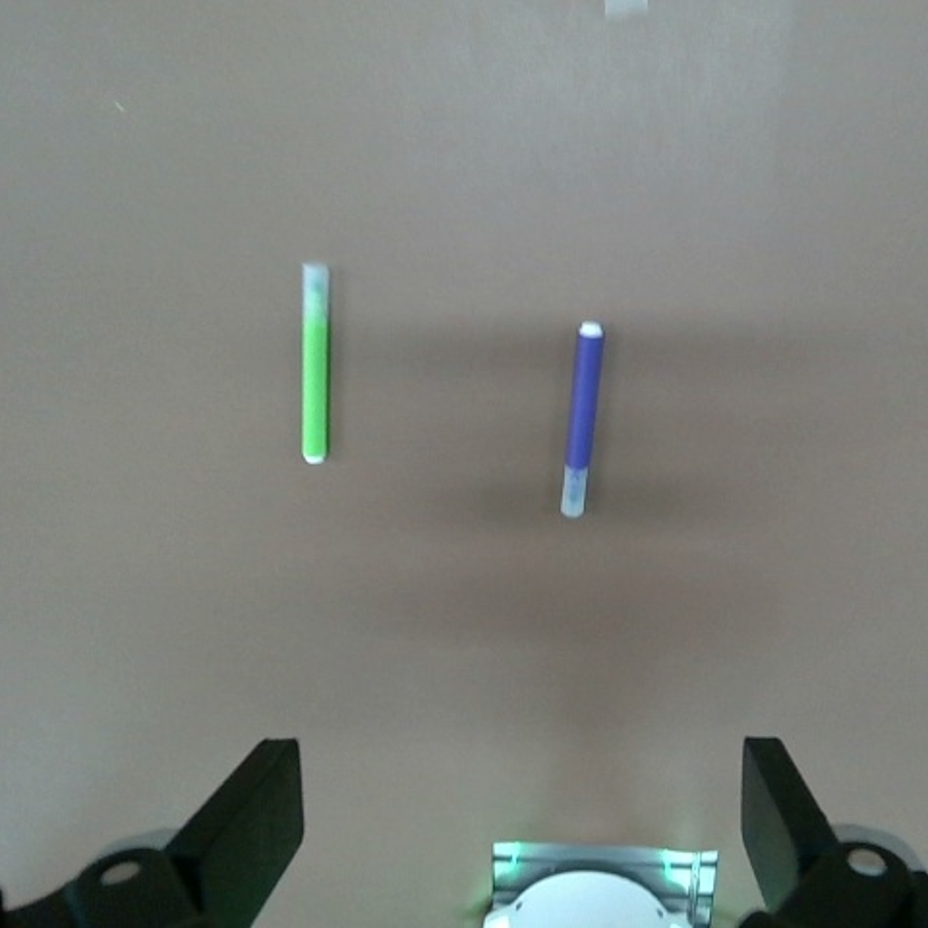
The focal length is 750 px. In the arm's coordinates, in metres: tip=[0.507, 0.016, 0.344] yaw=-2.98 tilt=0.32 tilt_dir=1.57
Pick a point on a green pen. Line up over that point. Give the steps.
Green pen: at (314, 271)
Where the gripper would land: (581, 359)
Error right in the picture ~ -0.167 m
Error up in the picture ~ 0.057 m
Picture right, in the arm's axes = (cos(yaw), sin(yaw)) = (cos(-2.98), sin(-2.98)) = (-0.987, -0.161)
Picture up, in the arm's axes = (-sin(yaw), cos(yaw)) = (0.161, -0.987)
Move = error right * picture right + error up * picture up = -0.167 * (-0.987, -0.161) + 0.057 * (0.161, -0.987) = (0.174, -0.029) m
Target = tip + move = (0.507, 0.016) + (0.174, -0.029) = (0.681, -0.013) m
Distance to move = sqrt(0.174**2 + (-0.029)**2) = 0.176 m
Lined up before moving (within 0.02 m)? 0.176 >= 0.02, so no
